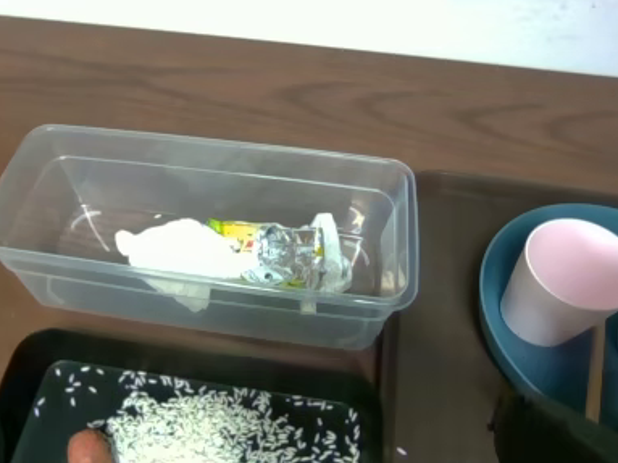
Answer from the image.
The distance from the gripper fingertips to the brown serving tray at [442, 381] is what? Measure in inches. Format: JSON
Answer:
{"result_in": 14}
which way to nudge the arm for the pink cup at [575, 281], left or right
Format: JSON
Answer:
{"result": "right"}
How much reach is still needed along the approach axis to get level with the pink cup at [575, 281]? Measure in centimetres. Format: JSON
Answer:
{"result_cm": 24}
